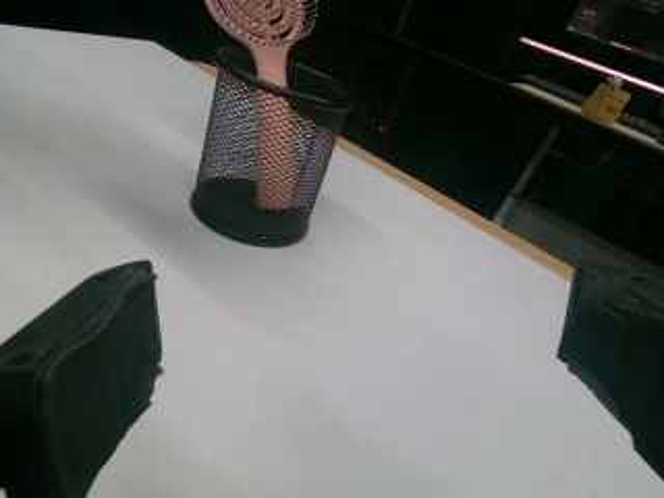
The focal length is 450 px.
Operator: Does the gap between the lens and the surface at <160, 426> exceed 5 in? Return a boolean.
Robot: true
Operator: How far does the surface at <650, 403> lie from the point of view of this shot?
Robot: Its depth is about 7 cm.
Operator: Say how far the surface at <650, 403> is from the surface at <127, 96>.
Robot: roughly 46 cm
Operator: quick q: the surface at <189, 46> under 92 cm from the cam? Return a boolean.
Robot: false
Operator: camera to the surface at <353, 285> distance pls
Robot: Maybe 29 cm.
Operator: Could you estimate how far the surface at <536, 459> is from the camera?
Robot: Around 22 cm.
